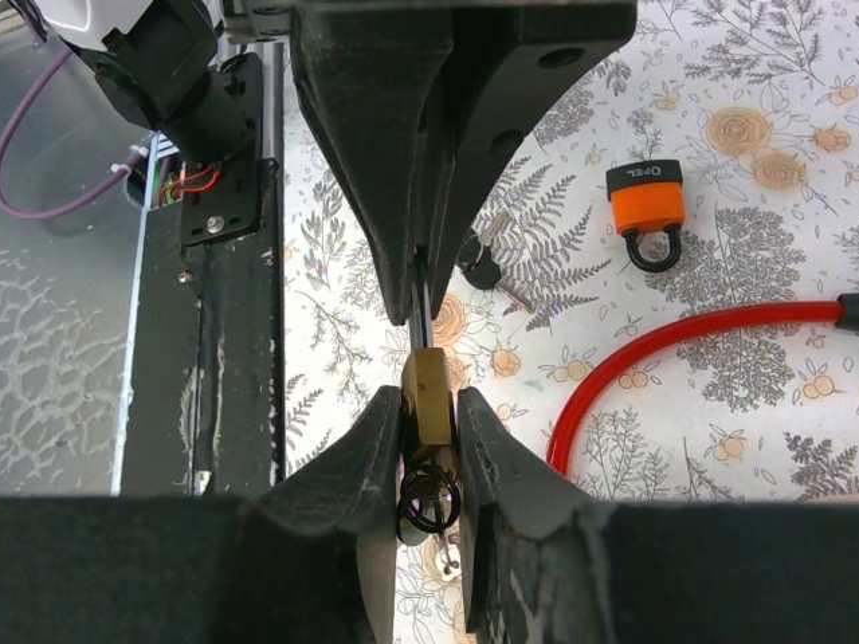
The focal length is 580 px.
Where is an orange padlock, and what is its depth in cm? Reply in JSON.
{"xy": [643, 184], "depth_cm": 36.4}
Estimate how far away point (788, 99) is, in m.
0.38
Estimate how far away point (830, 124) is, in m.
0.37
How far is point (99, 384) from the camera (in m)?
0.45
